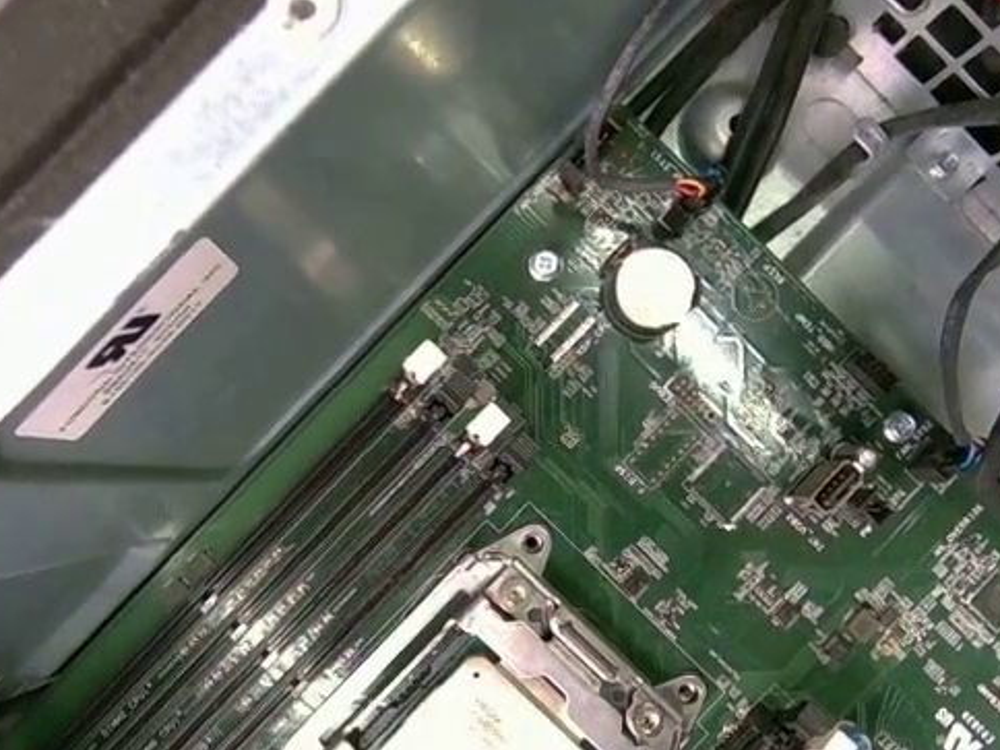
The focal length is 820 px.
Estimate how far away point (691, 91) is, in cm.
22.1
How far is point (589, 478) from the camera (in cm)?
20.8
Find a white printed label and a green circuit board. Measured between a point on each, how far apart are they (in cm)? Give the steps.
White printed label: at (203, 271), depth: about 9.5 cm
Green circuit board: at (891, 610), depth: about 21.1 cm
Difference across the image: about 15.2 cm
Depth difference = 21.1 - 9.5 = 11.6 cm
Total distance = sqrt(difference across the image^2 + depth difference^2) = sqrt(15.2^2 + 11.6^2) = 19.1 cm
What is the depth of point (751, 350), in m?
0.209
